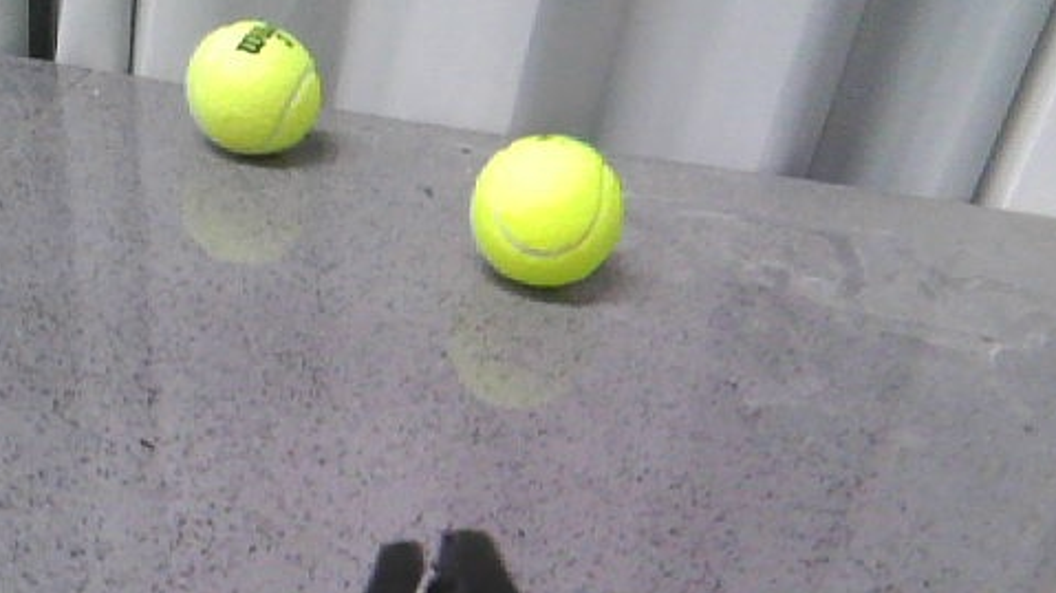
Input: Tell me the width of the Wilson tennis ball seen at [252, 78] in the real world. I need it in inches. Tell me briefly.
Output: Something like 2.6 in.
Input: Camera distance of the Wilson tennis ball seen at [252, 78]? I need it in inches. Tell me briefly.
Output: Estimated at 21.1 in.
